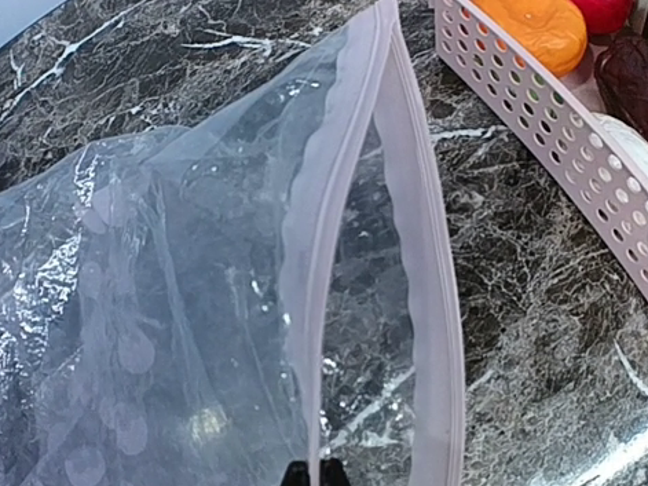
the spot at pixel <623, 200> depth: 21.3 cm
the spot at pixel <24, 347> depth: 29.7 cm
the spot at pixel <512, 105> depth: 26.4 cm
